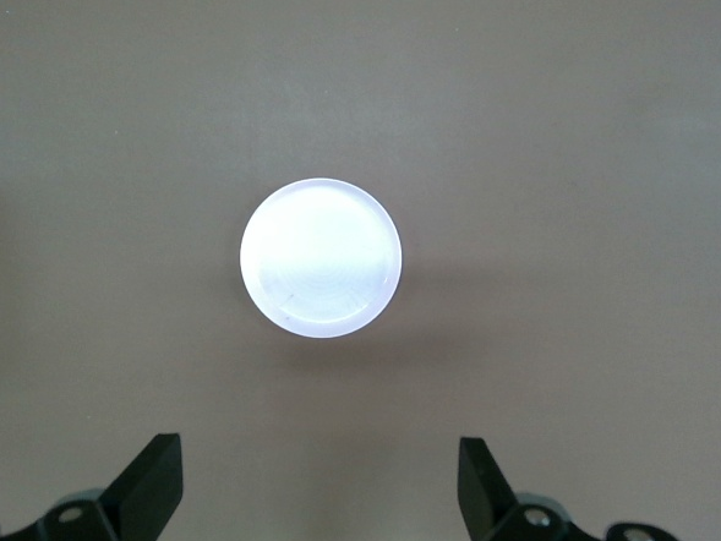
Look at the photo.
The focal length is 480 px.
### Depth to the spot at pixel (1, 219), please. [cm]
It's 53.9 cm away.

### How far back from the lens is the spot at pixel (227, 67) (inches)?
About 20.6 in from the camera.

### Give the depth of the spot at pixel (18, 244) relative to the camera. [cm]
Approximately 54.5 cm.

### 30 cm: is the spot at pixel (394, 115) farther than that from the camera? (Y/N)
Y

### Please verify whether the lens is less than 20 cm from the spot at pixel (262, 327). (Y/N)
N

